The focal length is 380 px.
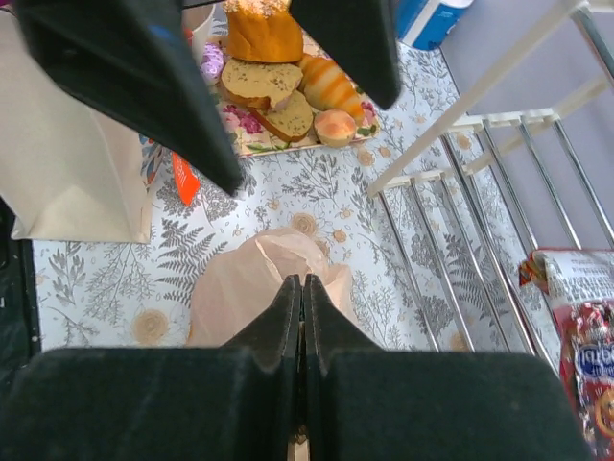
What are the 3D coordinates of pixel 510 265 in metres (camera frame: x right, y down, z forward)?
(0.333, 0.050, 0.612)

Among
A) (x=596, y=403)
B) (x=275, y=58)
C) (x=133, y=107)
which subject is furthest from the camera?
(x=275, y=58)

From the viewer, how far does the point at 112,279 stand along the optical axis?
0.454 meters

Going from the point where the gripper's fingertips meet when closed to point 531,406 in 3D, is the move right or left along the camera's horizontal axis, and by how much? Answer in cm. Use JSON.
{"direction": "right", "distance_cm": 2.0}

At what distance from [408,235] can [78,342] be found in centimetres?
45.9

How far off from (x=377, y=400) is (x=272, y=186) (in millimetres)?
525

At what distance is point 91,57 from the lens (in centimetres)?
12.3

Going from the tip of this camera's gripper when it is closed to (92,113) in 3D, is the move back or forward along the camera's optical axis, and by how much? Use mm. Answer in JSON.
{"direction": "forward", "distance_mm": 138}

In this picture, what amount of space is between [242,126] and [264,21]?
0.467 feet

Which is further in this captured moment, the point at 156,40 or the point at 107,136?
the point at 107,136

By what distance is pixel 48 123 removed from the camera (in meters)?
0.337

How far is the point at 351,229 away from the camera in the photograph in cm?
55.7

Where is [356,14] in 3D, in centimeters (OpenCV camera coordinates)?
(2.1, -9.5, 16.2)

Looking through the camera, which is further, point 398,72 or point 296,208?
point 296,208

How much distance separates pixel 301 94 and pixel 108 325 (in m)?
0.410

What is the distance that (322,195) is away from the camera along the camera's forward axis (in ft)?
1.844

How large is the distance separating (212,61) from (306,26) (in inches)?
16.28

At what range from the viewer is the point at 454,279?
0.576 meters

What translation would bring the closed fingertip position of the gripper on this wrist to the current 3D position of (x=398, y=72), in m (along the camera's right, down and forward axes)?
(0.042, -0.090, 0.016)

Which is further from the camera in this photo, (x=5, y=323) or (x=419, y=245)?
(x=419, y=245)

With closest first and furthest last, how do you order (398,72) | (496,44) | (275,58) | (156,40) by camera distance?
1. (156,40)
2. (398,72)
3. (275,58)
4. (496,44)

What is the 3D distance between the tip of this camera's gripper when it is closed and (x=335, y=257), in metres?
0.390

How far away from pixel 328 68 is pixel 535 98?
327 millimetres

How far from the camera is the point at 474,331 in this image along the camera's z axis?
0.558 metres

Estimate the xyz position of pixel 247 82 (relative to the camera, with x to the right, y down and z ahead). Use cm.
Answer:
(-8.4, -21.3, 52.6)

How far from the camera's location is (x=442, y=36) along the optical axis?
2.287 feet

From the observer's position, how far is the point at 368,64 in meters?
0.169
